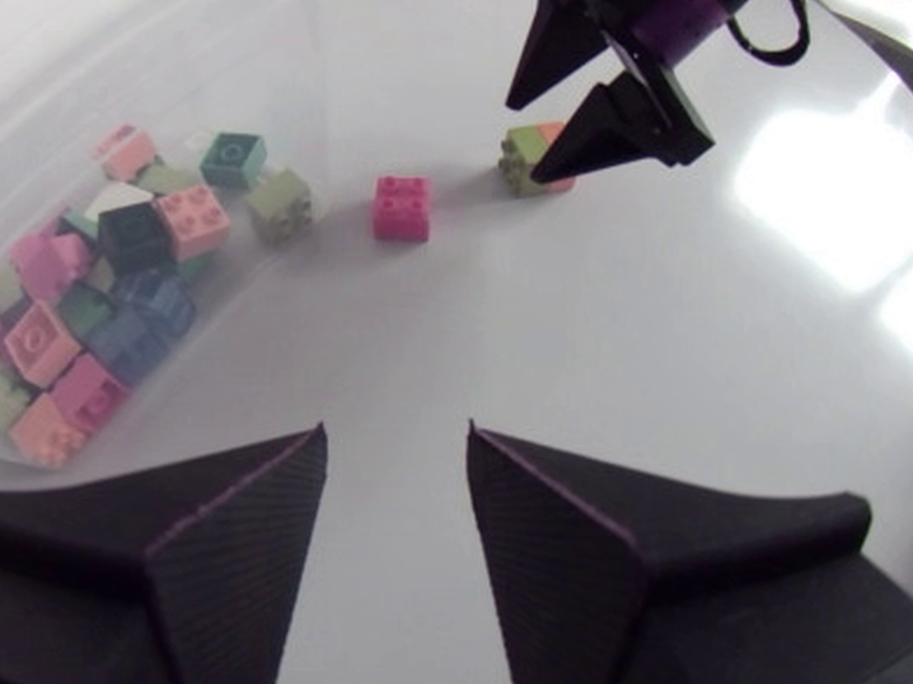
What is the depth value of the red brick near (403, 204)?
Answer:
The red brick near (403, 204) lies at roughly 29.2 cm from the camera.
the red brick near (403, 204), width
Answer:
The true width of the red brick near (403, 204) is 3.2 cm.
